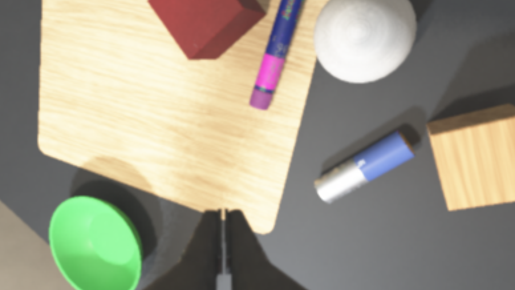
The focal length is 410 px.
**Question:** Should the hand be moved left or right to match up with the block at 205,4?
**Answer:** Left, as far as I can tell.

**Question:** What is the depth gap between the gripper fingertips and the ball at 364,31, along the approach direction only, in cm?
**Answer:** Close to 12.3 cm.

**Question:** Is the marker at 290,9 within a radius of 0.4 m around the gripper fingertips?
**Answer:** yes

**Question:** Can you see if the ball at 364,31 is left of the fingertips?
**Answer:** no

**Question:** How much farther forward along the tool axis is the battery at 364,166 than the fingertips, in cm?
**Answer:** Around 12.8 cm forward.

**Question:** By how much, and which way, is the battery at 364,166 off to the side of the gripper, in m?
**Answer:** 0.103 m right, more or less.

